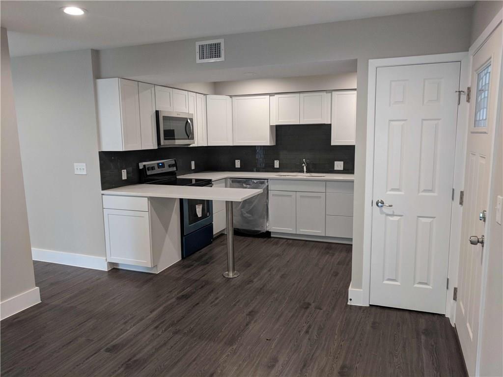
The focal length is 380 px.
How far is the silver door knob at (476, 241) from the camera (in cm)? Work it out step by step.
Edges: (468, 240), (484, 240)
Actual size: about 9.0 cm
Apparent size = 484 - 468 = 16 px
Distance from the camera = focal length * actual size / apparent size = 380 * 9.0 / 16 = 213.8 cm
